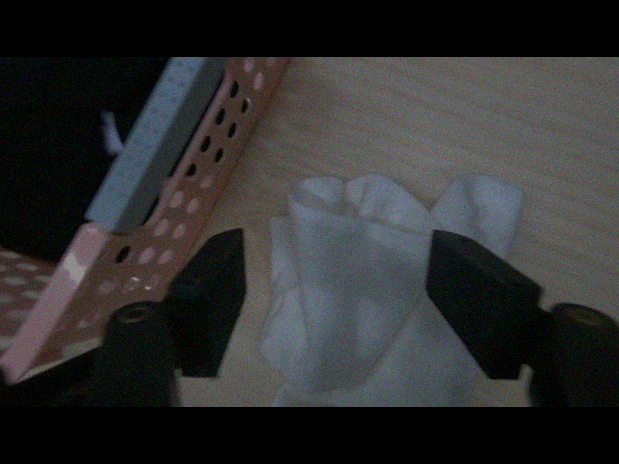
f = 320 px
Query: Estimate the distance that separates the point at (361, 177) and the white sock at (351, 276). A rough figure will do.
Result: approximately 54 millimeters
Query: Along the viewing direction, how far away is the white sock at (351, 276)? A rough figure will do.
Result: approximately 136 millimeters
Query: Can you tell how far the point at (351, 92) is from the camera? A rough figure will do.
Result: approximately 181 millimeters
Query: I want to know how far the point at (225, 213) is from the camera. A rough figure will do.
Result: approximately 184 millimeters
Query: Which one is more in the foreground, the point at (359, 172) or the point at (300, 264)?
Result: the point at (300, 264)
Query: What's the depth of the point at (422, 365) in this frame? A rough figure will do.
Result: approximately 144 millimeters
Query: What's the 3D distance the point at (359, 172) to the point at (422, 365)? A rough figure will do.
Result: approximately 101 millimeters
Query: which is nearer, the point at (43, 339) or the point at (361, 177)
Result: the point at (43, 339)
